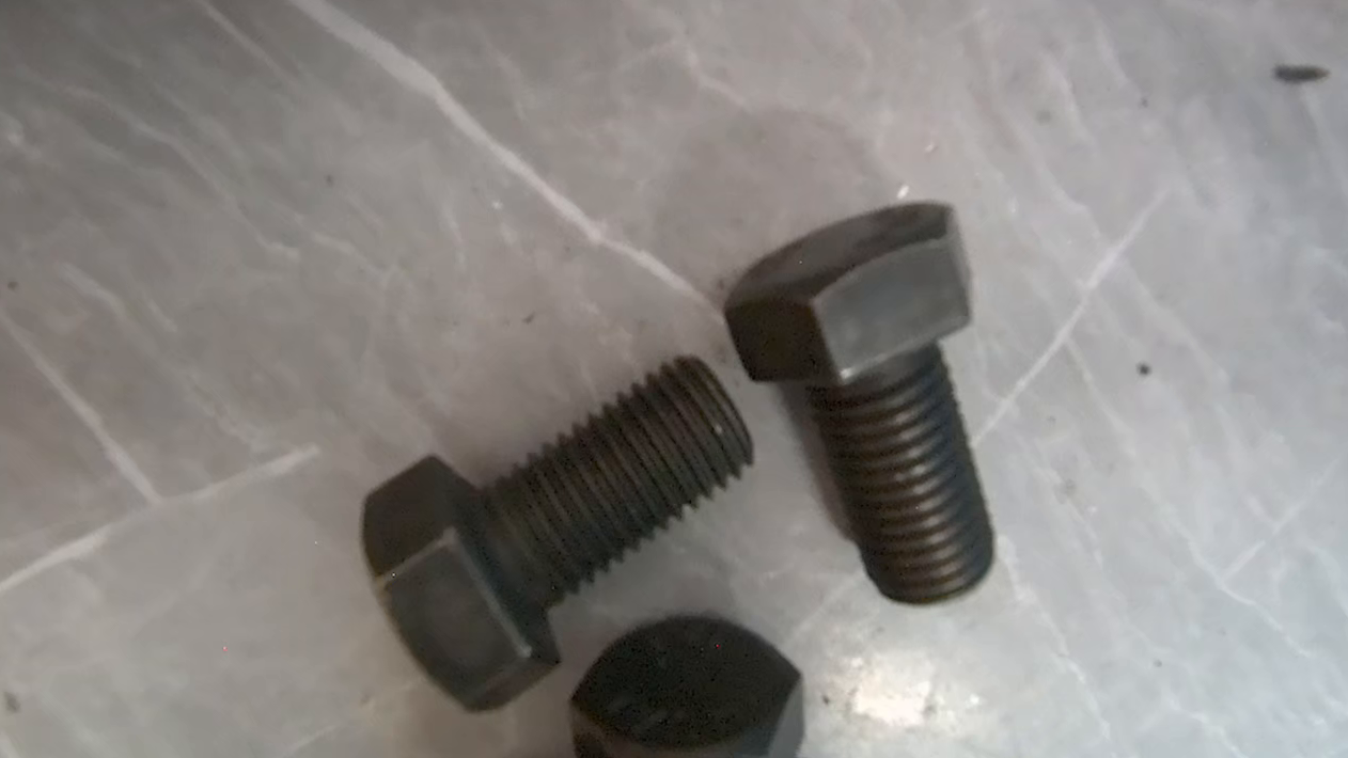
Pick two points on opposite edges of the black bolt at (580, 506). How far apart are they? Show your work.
Real span: about 4.0 cm
Edge pixels: (394, 625), (735, 408)
Span in the image = sqrt((735 - 394)^2 + (625 - 408)^2) = 404 px
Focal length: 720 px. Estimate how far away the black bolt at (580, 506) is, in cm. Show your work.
Depth = focal length * real span / span in the image = 720 * 4.0 / 404 = 7.1 cm
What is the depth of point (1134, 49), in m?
0.089
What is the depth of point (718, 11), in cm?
8.6
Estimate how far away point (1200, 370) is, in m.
0.095
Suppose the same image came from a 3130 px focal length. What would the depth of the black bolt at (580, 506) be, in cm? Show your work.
Depth = focal length * real span / span in the image = 3130 * 4.0 / 404 = 31.0 cm
